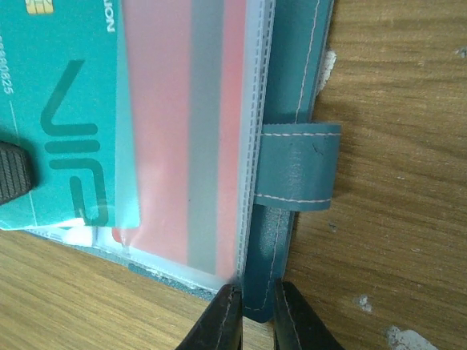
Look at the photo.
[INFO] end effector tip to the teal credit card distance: 90 millimetres
